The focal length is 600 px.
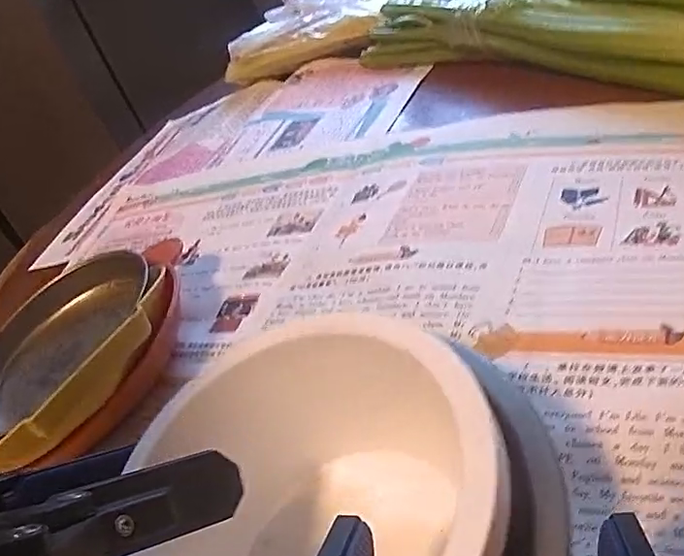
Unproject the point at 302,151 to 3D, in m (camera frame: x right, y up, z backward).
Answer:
(-0.032, 0.093, -0.439)

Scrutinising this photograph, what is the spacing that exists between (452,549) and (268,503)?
0.293 ft

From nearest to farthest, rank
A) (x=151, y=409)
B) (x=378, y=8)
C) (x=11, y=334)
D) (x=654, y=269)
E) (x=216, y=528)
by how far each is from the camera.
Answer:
(x=216, y=528), (x=654, y=269), (x=151, y=409), (x=11, y=334), (x=378, y=8)

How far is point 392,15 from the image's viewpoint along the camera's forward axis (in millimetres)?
526

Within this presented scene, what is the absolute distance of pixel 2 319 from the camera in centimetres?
50.1

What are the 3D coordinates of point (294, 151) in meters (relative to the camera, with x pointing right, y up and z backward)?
(-0.039, 0.096, -0.451)

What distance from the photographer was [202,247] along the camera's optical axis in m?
0.389

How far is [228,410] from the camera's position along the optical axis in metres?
0.182

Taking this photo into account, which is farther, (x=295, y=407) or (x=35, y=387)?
(x=35, y=387)

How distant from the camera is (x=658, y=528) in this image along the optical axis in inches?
5.33

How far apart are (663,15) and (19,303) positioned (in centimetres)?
55.8

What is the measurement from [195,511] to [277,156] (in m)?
0.344

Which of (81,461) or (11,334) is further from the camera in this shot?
(11,334)

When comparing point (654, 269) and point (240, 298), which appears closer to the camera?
point (654, 269)

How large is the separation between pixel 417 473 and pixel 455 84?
1.122 feet

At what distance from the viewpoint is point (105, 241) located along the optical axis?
0.485 m

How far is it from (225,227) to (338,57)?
11.09 inches

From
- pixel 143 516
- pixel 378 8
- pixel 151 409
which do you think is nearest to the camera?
pixel 143 516

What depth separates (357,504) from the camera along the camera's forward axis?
17.2 centimetres

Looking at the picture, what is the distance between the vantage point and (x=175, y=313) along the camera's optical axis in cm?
28.8

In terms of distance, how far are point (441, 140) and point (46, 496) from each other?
0.290 m

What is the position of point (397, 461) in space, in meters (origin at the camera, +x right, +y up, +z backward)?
(0.016, -0.055, -0.175)

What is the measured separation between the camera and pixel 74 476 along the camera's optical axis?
0.589ft
